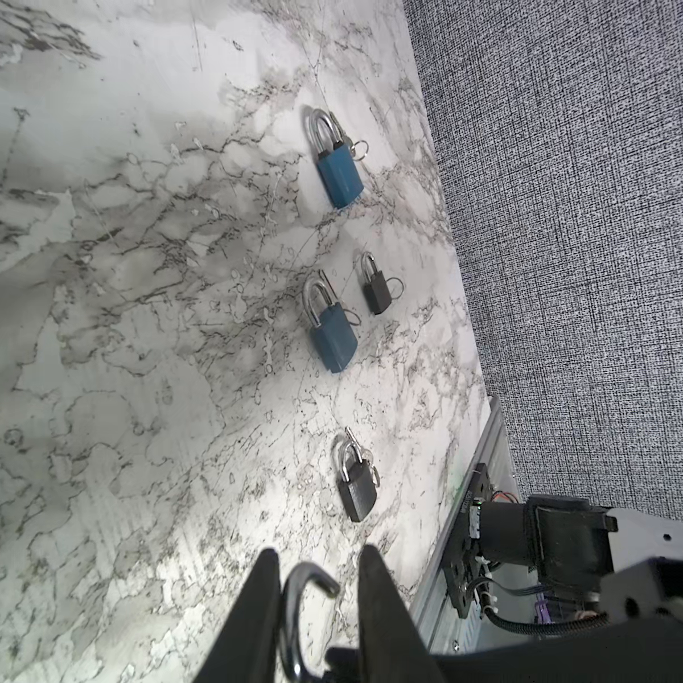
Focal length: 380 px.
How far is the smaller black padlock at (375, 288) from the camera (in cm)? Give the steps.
True size ≈ 5.2 cm
Edges: (364, 254), (383, 311)
Size in pixels = sqrt((383 - 364)^2 + (311 - 254)^2) = 60 px
Depth = focal length * true size / size in pixels = 380 * 5.2 / 60 = 32.9 cm
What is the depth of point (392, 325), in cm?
38.2
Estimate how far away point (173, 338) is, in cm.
18.0
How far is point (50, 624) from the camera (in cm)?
12.7
